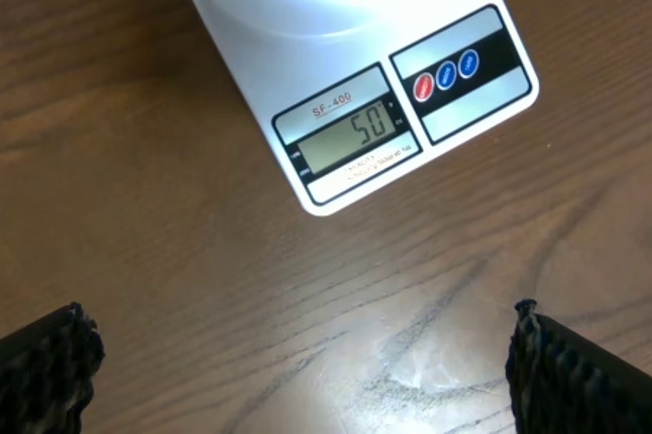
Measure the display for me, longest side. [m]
0.051 m

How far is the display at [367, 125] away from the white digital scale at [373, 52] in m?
0.039 m

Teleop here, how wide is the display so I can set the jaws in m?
0.019 m

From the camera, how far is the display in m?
0.257 m

